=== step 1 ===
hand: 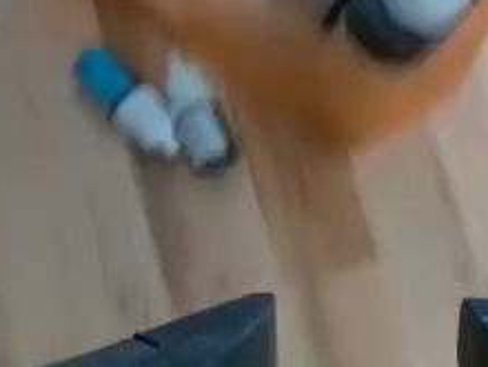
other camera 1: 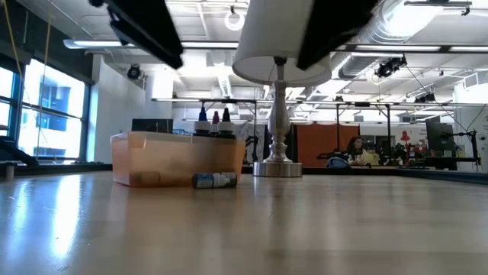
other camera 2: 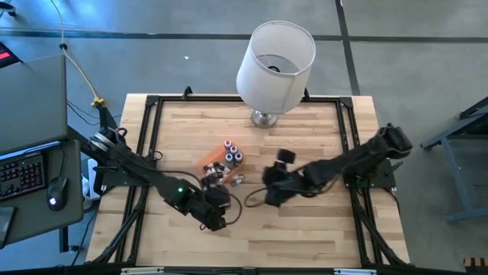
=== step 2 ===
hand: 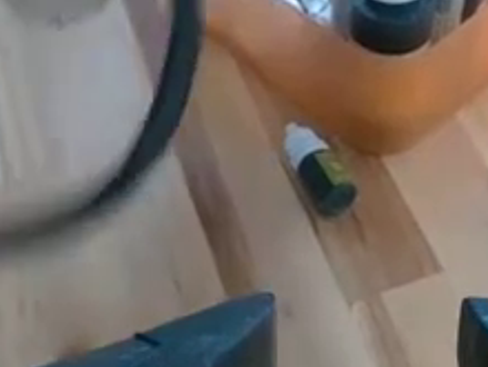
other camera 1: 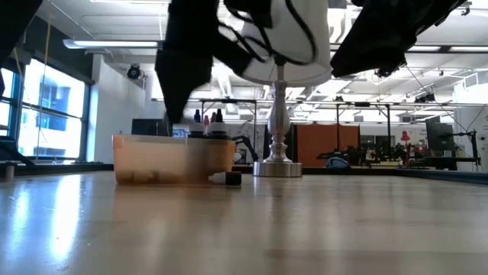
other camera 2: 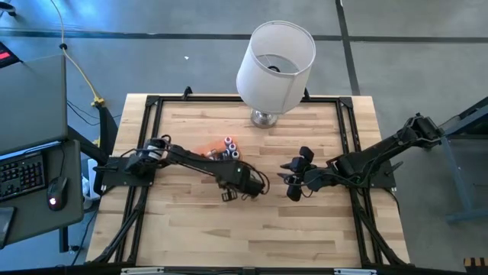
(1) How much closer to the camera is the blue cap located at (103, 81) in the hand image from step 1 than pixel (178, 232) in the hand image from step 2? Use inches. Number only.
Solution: 1.8
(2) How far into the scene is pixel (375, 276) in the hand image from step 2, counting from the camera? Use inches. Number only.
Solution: 11.5
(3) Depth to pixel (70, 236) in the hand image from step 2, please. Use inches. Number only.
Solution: 12.6
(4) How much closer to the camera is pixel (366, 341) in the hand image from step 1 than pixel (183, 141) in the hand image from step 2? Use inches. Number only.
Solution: 3.0
